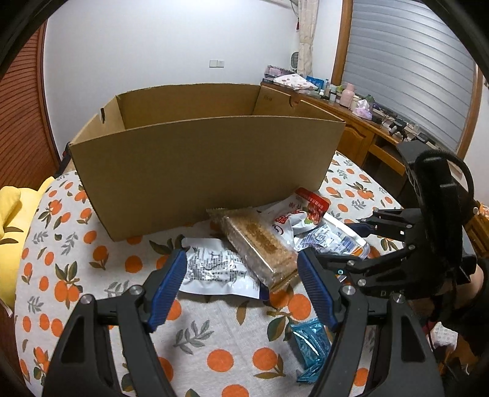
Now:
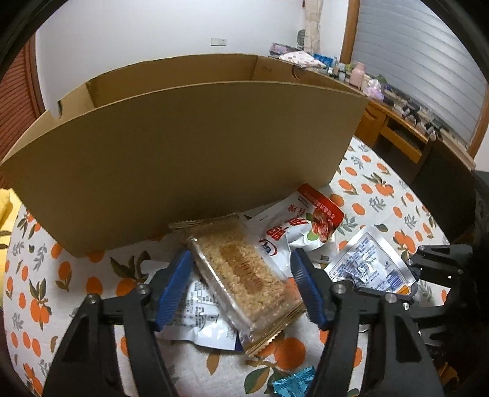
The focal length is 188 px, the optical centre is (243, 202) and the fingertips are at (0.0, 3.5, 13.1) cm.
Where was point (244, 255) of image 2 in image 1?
[261, 231]
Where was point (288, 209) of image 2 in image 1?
[289, 205]
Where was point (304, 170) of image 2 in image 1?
[299, 177]
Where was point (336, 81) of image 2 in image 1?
[327, 104]
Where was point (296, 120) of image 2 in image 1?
[294, 142]
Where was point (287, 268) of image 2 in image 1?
[292, 242]
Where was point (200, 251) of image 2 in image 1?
[233, 224]
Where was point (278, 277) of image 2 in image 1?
[286, 248]
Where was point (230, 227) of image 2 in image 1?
[250, 214]
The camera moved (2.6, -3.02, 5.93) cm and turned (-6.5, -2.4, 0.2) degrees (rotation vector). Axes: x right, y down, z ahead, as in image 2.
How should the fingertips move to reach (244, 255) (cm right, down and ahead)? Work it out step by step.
Match in image 1: (261, 231)
Lens distortion: small
Without the rotation = (261, 231) rotated by (6.5, 2.4, -0.2) degrees = (269, 209)
Disparity in y = 209 - 255 = -46 px
Pixels from centre = 209 - 202 = 7 px
Depth = (focal length * move down - pixels from centre * move ahead) / disparity = (188 * (-3.02) - 7 * 5.93) / (-46) = (-567.76 - 41.51) / (-46) = -609.27 / (-46) = 13.2 cm
Right of the camera ~ 0.1 cm
Down from the camera ~ 3.9 cm
Offset = (right, down, depth) - fingertips = (0.1, 3.9, 13.2) - (0.0, 3.5, 13.1) = (0.1, 0.4, 0.1) cm
Between the fingers? yes
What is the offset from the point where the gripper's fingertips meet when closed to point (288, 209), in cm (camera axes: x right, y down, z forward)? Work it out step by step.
Match in image 1: (289, 205)
Lens distortion: small
Without the rotation = (289, 205) rotated by (6.5, 2.4, -0.2) degrees = (298, 183)
Disparity in y = 183 - 209 = -26 px
Pixels from centre = 183 - 202 = -19 px
Depth = (focal length * move down - pixels from centre * move ahead) / disparity = (188 * (-3.02) - (-19) * 5.93) / (-26) = (-567.76 - (-112.67)) / (-26) = -455.09 / (-26) = 17.5 cm
Right of the camera = (x - centre x) * depth / focal length = (288 - 243) * 17.5 / 188 = 4.2 cm
Down from the camera = (y - centre y) * depth / focal length = (209 - 202) * 17.5 / 188 = 0.7 cm
Offset = (right, down, depth) - fingertips = (4.2, 0.7, 17.5) - (0.0, 3.5, 13.1) = (4.2, -2.8, 4.4) cm
Between the fingers? no
